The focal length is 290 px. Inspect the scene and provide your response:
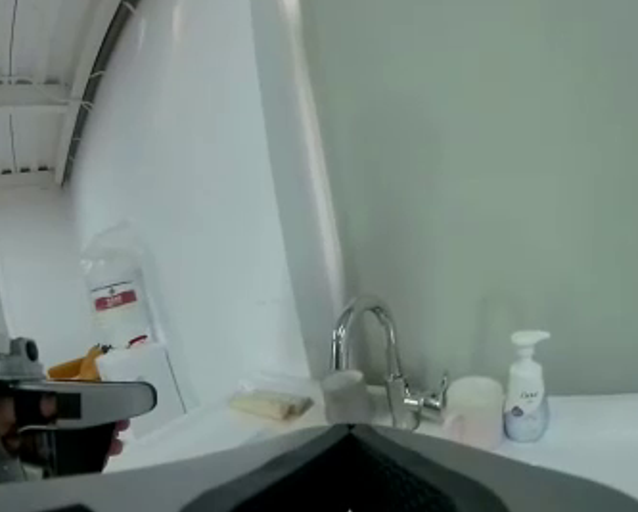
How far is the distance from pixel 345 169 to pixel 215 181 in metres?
0.36

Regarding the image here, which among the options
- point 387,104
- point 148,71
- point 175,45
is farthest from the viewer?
point 148,71

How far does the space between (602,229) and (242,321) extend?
86.2 cm

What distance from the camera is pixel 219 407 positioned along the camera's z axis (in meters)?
0.68

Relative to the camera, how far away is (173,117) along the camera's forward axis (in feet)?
3.03

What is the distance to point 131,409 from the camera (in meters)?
0.18

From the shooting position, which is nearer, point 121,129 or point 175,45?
point 175,45

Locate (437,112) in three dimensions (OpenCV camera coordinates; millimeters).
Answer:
(241, -309, 552)

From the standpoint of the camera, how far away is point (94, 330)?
1217 millimetres

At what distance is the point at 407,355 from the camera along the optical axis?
642 mm

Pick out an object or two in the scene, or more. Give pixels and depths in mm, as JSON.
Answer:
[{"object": "soap pump bottle", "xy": [522, 382], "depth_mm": 315}]

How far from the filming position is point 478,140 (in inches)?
19.93

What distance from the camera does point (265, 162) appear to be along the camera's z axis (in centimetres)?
65.8

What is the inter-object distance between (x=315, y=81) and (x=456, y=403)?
82.0 cm

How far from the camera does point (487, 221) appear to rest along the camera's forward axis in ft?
1.67

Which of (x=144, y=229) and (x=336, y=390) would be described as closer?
(x=336, y=390)

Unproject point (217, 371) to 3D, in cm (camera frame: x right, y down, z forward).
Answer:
(-36.1, 39.2, 94.5)

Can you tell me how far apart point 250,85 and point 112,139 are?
117.3 centimetres
